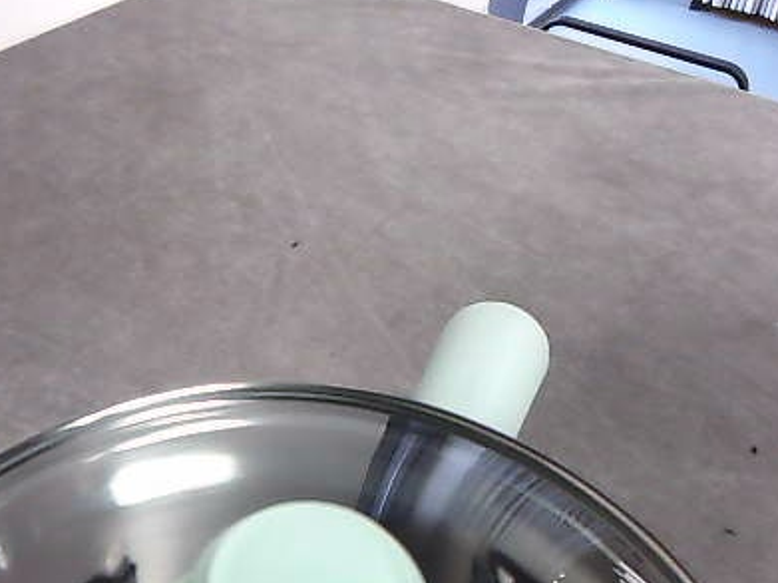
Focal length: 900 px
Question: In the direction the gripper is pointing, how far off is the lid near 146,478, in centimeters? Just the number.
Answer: 4.8

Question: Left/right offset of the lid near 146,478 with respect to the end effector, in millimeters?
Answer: left 33

